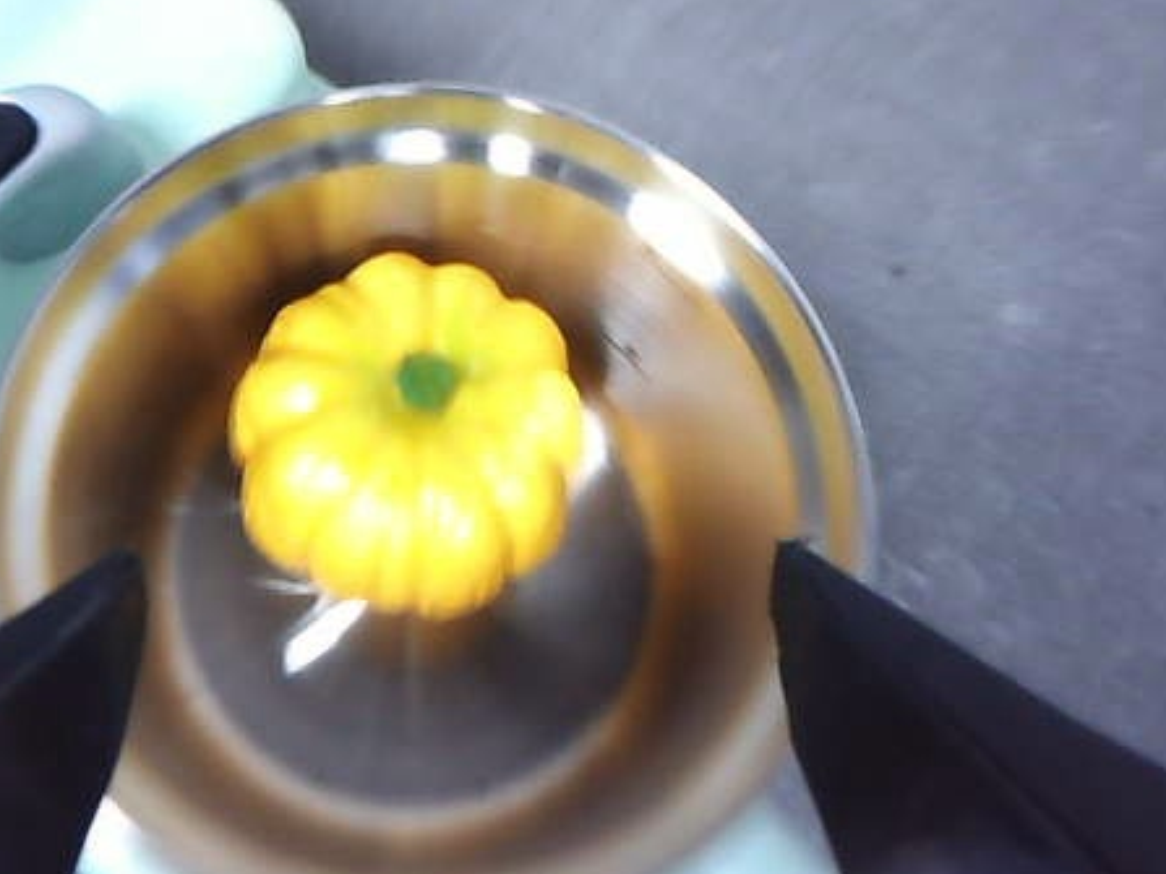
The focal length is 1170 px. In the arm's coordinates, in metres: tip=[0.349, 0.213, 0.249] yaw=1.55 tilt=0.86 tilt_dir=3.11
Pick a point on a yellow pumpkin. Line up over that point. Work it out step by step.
Yellow pumpkin: at (410, 434)
Spot straight below the gripper: (443, 757)
Gap right in the picture ≈ -0.008 m
Gap up in the picture ≈ 0.059 m
Picture right, in the arm's axes = (cos(yaw), sin(yaw)) = (cos(1.55), sin(1.55)) = (0.021, 1.000)
Picture up, in the arm's axes = (-sin(yaw), cos(yaw)) = (-1.000, 0.021)
Move = gap right × picture right + gap up × picture up = -0.008 × (0.021, 1.000) + 0.059 × (-1.000, 0.021) = (-0.059, -0.007) m
Target = tip + move = (0.349, 0.213) + (-0.059, -0.007) = (0.290, 0.206) m
Length of the move = √((-0.059)² + (-0.007)²) = 0.059 m
Lined up before the move (within 0.02 m)? 0.059 ≥ 0.02, so no
